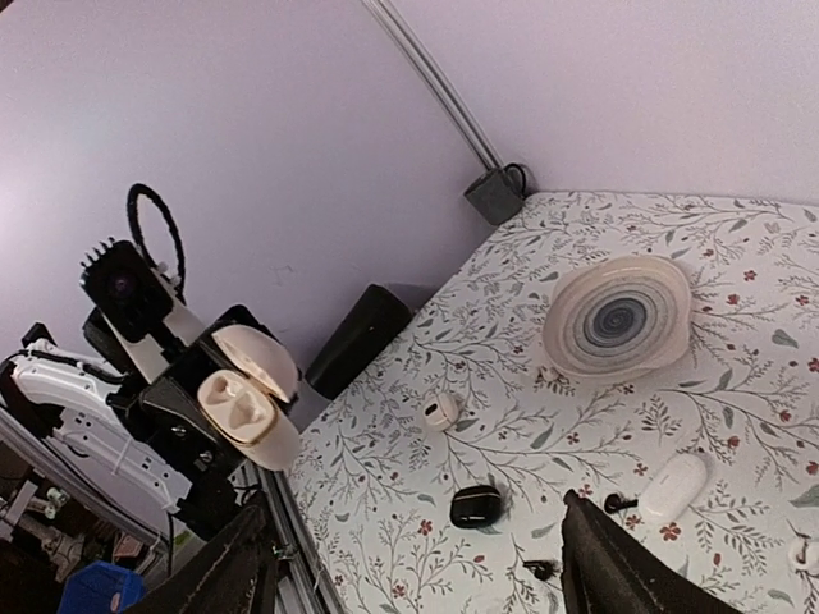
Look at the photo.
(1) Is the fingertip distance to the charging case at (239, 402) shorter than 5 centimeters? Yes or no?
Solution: No
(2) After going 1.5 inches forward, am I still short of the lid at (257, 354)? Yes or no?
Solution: Yes
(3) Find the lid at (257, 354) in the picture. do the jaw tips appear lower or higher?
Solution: Lower
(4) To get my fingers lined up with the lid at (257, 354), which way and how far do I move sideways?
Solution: Left: 5.8 centimeters
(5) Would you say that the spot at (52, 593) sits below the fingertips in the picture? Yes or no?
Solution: Yes
